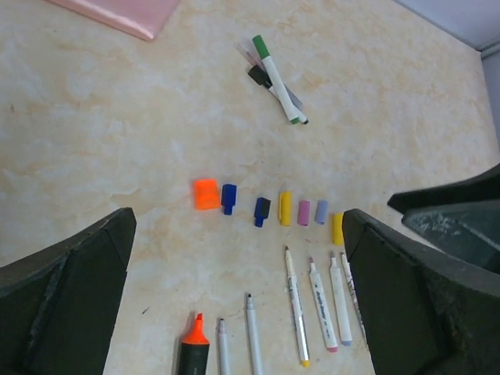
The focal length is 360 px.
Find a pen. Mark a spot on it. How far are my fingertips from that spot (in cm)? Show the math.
Where the fingertips would meet: pixel (240, 218), depth: about 14.9 cm
Pen: pixel (329, 337), depth: about 41.8 cm
Ahead = object depth - fingertip depth = 41.8 - 14.9 = 26.9 cm
Right of the fingertips: about 10.7 cm
Down from the fingertips: about 17.5 cm
Straight-line distance = sqrt(ahead^2 + right^2 + down^2) = sqrt(26.9^2 + 10.7^2 + 17.5^2) = 33.8 cm
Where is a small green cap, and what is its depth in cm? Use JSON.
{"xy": [258, 41], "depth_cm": 45.6}
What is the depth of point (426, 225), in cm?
25.4
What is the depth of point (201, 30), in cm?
44.0
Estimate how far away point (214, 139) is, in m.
0.412
